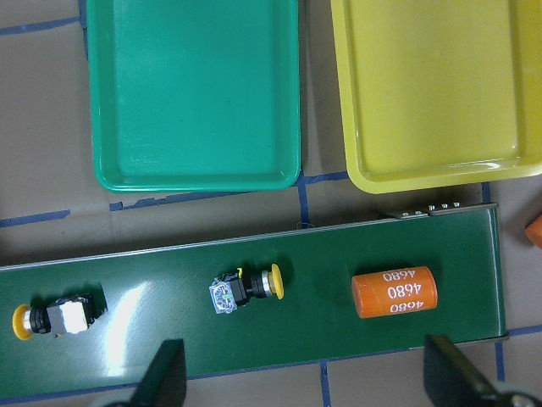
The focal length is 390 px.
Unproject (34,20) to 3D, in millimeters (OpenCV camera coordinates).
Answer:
(-301, -231, 494)

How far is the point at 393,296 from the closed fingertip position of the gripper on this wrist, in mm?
289

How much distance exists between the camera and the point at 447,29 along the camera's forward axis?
492mm

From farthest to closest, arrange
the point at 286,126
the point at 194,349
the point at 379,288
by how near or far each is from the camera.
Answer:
the point at 286,126, the point at 194,349, the point at 379,288

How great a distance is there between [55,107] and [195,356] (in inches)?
14.04

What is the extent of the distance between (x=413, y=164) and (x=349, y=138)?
0.098m

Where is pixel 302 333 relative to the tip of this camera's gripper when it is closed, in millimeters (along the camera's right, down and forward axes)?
(23, 91, 291)

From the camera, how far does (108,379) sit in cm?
45.9

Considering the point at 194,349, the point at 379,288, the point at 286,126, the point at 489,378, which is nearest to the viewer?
the point at 379,288

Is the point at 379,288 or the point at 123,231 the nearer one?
the point at 379,288

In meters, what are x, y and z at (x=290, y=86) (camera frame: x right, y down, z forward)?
(0.022, -0.143, 0.481)

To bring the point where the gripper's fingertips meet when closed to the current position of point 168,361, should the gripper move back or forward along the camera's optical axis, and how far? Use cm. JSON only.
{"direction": "back", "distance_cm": 3.3}

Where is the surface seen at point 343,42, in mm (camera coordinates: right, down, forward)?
(83, -189, 464)

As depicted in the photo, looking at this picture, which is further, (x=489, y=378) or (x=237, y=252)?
(x=489, y=378)

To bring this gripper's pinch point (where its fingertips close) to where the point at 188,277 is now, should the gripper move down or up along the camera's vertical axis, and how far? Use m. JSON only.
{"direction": "down", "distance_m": 0.027}

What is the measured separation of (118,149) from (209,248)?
18.1cm

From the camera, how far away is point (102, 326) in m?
0.454

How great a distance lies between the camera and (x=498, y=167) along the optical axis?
48.5 centimetres

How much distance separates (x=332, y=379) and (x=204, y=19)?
19.40 inches

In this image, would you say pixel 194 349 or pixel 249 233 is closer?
pixel 194 349

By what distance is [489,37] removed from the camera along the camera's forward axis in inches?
19.39

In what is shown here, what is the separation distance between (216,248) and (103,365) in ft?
0.630

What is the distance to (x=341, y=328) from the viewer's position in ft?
1.478

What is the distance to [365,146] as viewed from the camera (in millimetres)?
502

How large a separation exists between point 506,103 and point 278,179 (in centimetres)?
30.5

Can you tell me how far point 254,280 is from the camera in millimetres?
432

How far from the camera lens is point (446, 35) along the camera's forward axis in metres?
0.493
